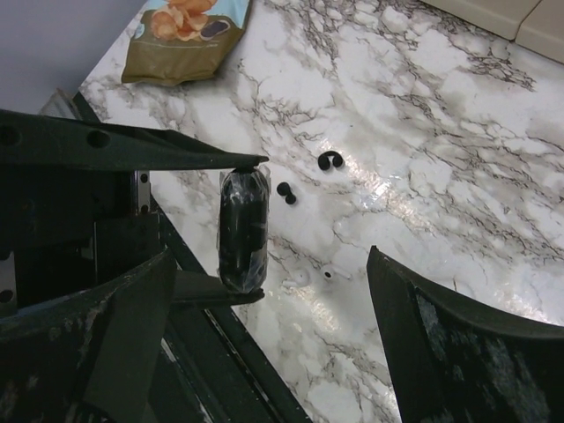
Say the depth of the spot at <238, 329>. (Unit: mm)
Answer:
396
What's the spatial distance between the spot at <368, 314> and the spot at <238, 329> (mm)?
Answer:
150
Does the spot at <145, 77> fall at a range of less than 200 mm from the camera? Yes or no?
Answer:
no
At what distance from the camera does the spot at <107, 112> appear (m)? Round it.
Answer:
0.56
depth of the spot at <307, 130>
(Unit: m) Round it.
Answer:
0.41
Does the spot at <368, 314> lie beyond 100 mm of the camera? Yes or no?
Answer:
yes
